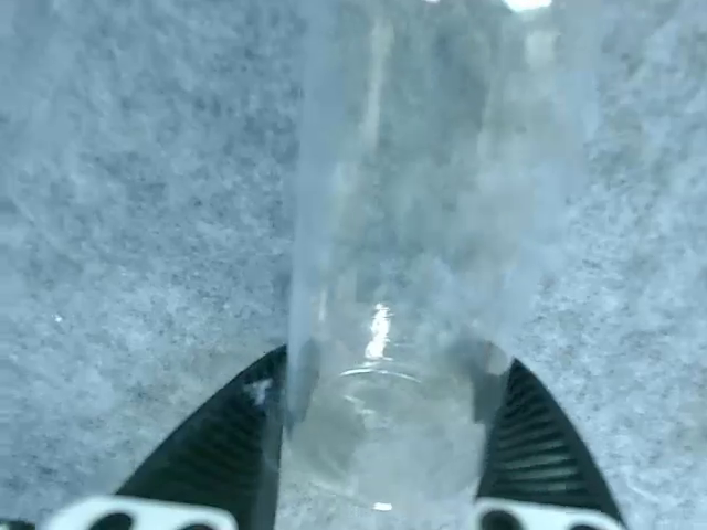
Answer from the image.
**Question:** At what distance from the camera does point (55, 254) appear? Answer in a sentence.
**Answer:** The camera is 11.6 cm from point (55, 254).

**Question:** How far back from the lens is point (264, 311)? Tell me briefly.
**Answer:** 12.0 cm from the camera.

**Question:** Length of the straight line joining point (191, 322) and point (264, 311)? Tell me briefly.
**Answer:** Somewhere around 1.9 cm.

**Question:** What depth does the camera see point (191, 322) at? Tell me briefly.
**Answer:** Maybe 12.3 cm.

